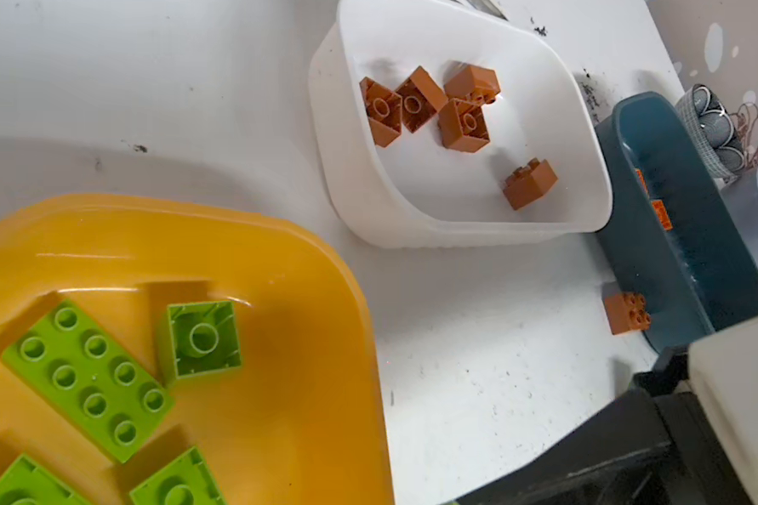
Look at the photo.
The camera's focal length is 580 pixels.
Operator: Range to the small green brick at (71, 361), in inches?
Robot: The small green brick at (71, 361) sits about 9.3 in away.
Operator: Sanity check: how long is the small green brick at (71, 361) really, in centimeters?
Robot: Looks like 6.3 cm.
